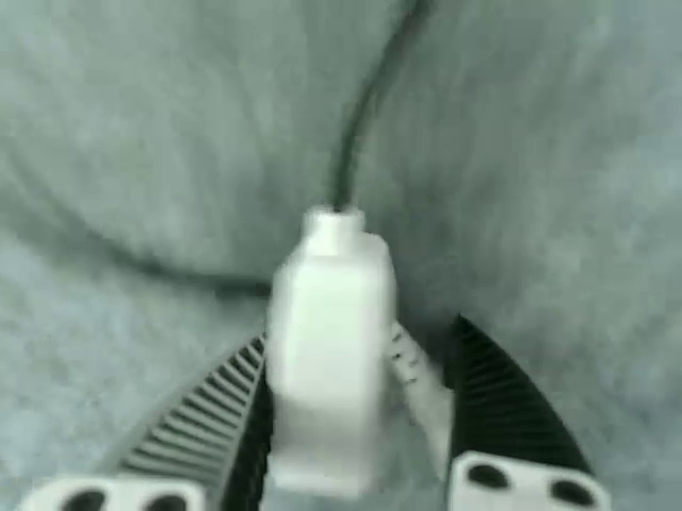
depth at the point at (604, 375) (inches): 4.8
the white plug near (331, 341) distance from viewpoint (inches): 3.8
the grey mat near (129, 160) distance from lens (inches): 4.1
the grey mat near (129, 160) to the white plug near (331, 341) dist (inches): 2.3
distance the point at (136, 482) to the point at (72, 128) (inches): 2.9
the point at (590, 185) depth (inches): 4.2
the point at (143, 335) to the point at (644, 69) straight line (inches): 4.9
